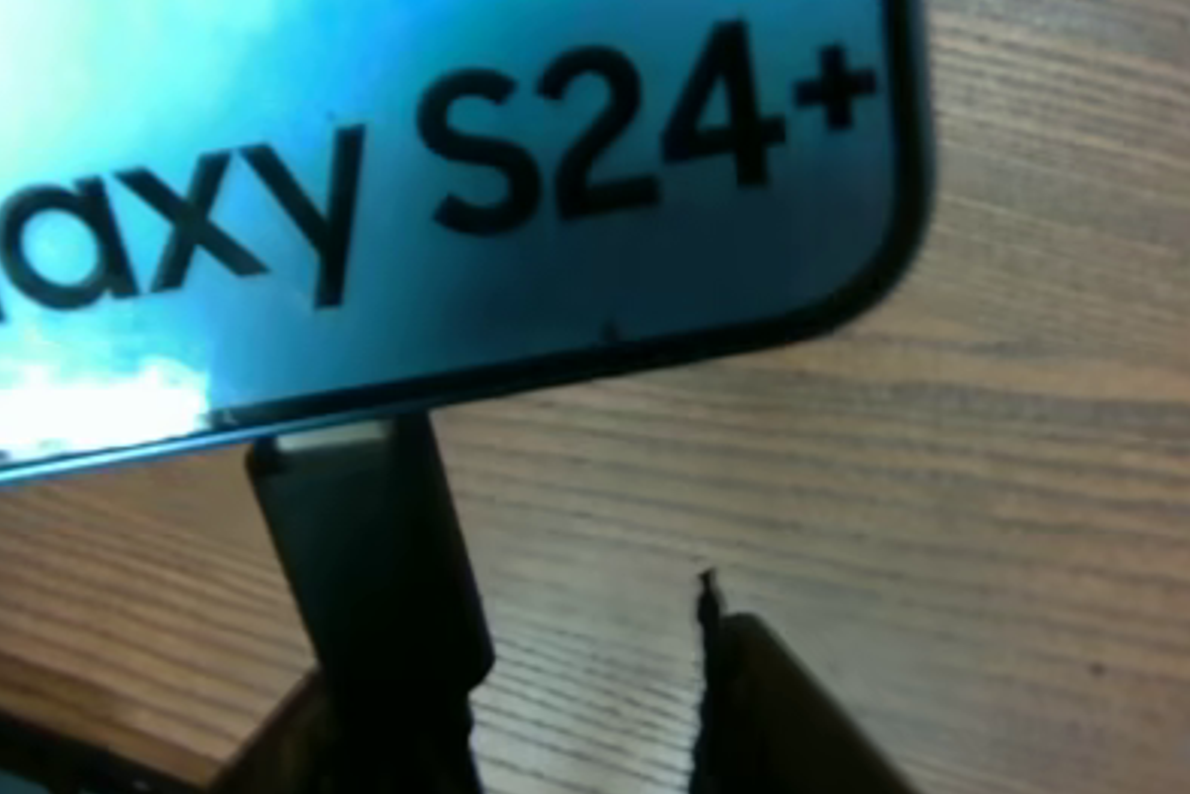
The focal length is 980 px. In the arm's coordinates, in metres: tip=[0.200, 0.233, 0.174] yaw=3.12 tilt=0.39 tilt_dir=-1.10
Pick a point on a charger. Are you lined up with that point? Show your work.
Charger: at (366, 560)
Going straight down, the gripper lands at: (710, 368)
Error right in the picture ≈ -0.007 m
Error up in the picture ≈ 0.022 m, after correcting for the viewing angle (in raw pixels, the point is below the landing spot)
Picture right, in the arm's axes = (cos(yaw), sin(yaw)) = (cos(3.12), sin(3.12)) = (-1.000, 0.022)
Picture up, in the arm's axes = (-sin(yaw), cos(yaw)) = (-0.022, -1.000)
Move = error right × picture right + error up × picture up = -0.007 × (-1.000, 0.022) + 0.022 × (-0.022, -1.000) = (0.007, -0.022) m
New position = tip + move = (0.200, 0.233) + (0.007, -0.022) = (0.207, 0.211) m
Length of the move = √(0.007² + (-0.022)²) = 0.023 m
Lined up (within 0.02 m)? 0.023 ≥ 0.02, so no
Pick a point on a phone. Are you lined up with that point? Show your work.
Phone: at (294, 98)
Going straight down, the gripper lands at: (710, 368)
Error right in the picture ≈ -0.006 m
Error up in the picture ≈ 0.049 m
Picture right, in the arm's axes = (cos(yaw), sin(yaw)) = (cos(3.12), sin(3.12)) = (-1.000, 0.022)
Picture up, in the arm's axes = (-sin(yaw), cos(yaw)) = (-0.022, -1.000)
Move = error right × picture right + error up × picture up = -0.006 × (-1.000, 0.022) + 0.049 × (-0.022, -1.000) = (0.005, -0.049) m
New position = tip + move = (0.200, 0.233) + (0.005, -0.049) = (0.205, 0.184) m
Length of the move = √(0.005² + (-0.049)²) = 0.049 m
Lined up (within 0.02 m)? 0.049 ≥ 0.02, so no
